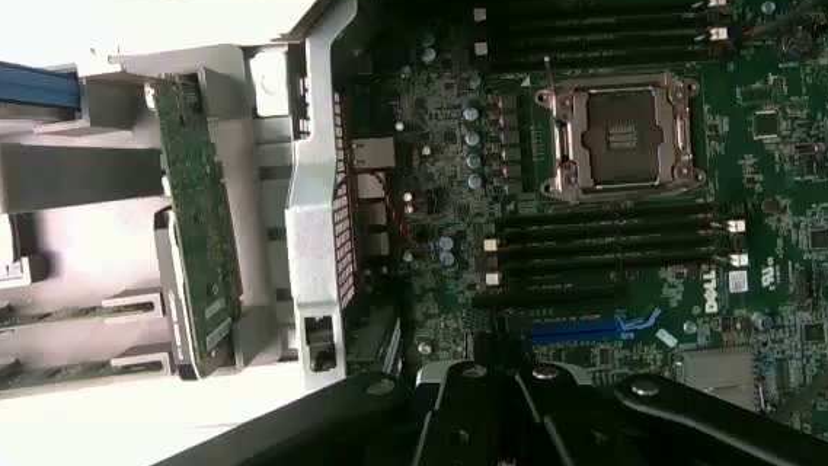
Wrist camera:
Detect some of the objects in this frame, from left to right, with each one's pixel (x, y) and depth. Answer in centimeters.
green circuit board: [202, 264], 30.8 cm
black RAM slot: [504, 15], 35.2 cm
black RAM slot: [508, 255], 34.9 cm
black RAM slot: [553, 296], 35.1 cm
black RAM slot: [576, 44], 35.3 cm
black RAM slot: [584, 216], 35.3 cm
silver CPU socket: [617, 137], 35.2 cm
blue expansion slot: [617, 328], 34.8 cm
black RAM slot: [630, 226], 35.3 cm
black RAM slot: [639, 24], 35.3 cm
black RAM slot: [694, 53], 35.3 cm
black RAM slot: [707, 254], 35.2 cm

